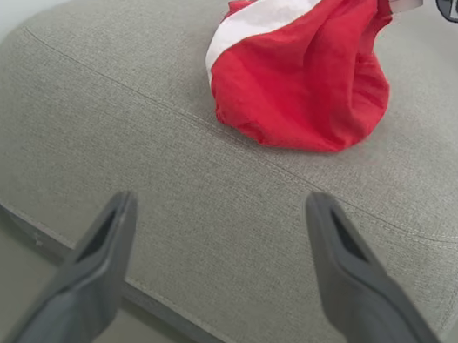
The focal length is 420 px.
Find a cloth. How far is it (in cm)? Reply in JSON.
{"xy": [294, 70], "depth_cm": 35.5}
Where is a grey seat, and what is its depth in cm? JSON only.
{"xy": [101, 126], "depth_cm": 39.9}
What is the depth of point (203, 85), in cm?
40.3
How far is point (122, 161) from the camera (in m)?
0.401
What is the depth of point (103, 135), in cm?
40.0
